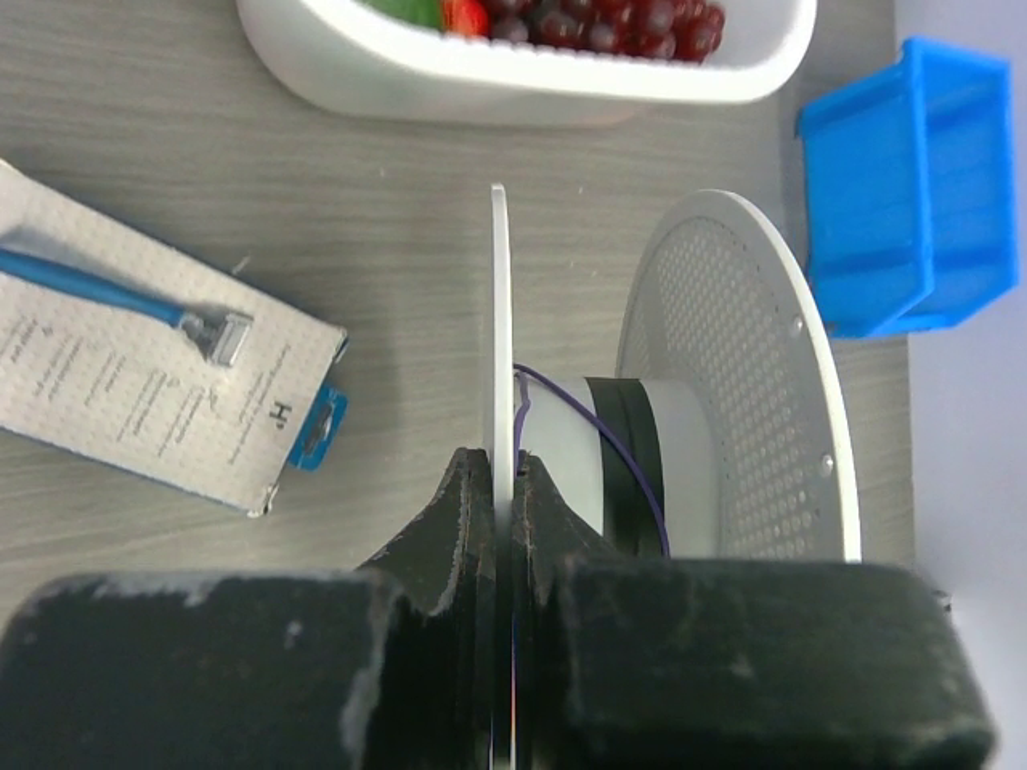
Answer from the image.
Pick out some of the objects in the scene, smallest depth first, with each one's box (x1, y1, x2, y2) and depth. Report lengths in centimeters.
white round perforated object: [618, 191, 860, 560]; 17.7 cm
white bowl: [237, 0, 817, 125]; 30.2 cm
white box: [0, 162, 347, 515]; 31.1 cm
blue razor: [0, 249, 252, 367]; 33.2 cm
blue plastic object: [287, 383, 348, 472]; 37.6 cm
blue plastic object: [799, 38, 1019, 337]; 50.6 cm

